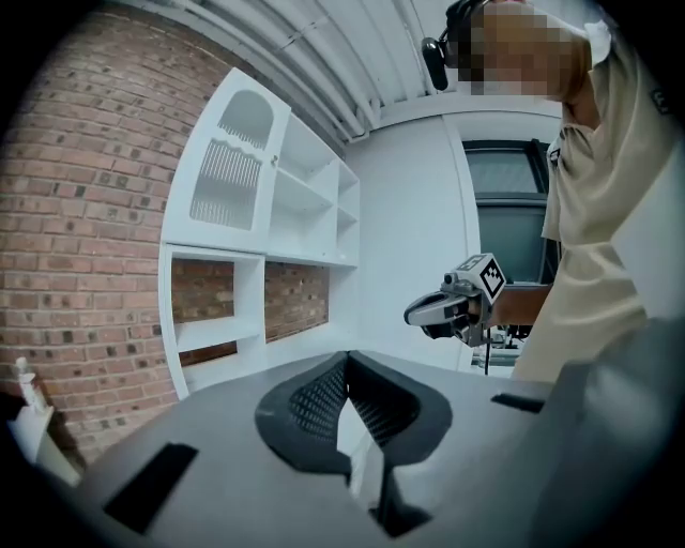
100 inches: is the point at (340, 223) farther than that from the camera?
nope
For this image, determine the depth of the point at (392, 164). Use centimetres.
130.7 centimetres
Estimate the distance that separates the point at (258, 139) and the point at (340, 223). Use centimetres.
75.5 centimetres
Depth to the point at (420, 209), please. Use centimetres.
118.8 centimetres
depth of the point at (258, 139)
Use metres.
0.428 metres
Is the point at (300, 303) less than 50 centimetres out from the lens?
nope
